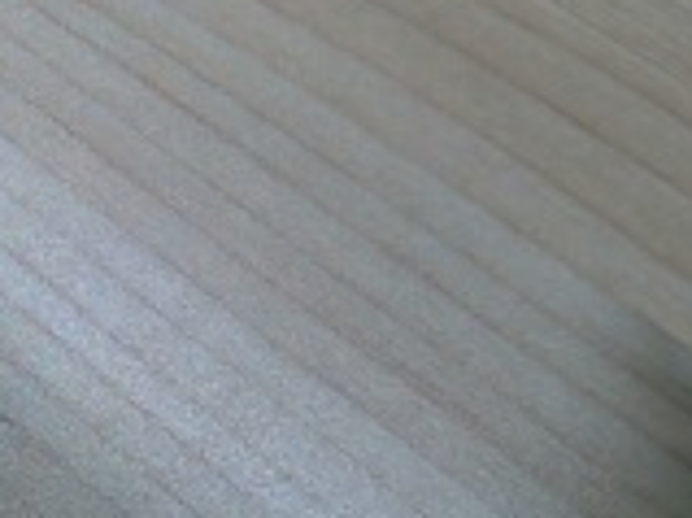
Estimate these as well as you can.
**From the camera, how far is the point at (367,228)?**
11.1 centimetres

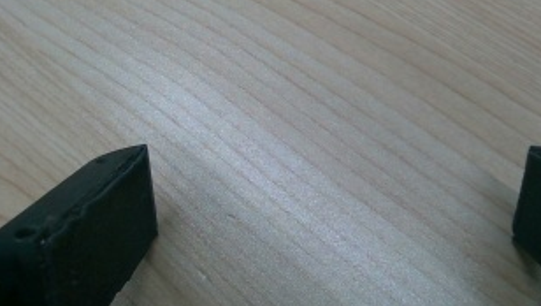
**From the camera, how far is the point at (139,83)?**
12.0 centimetres

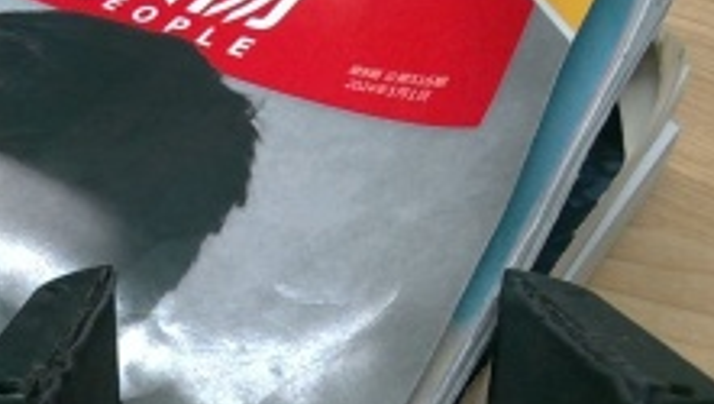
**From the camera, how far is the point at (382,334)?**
9.1 centimetres

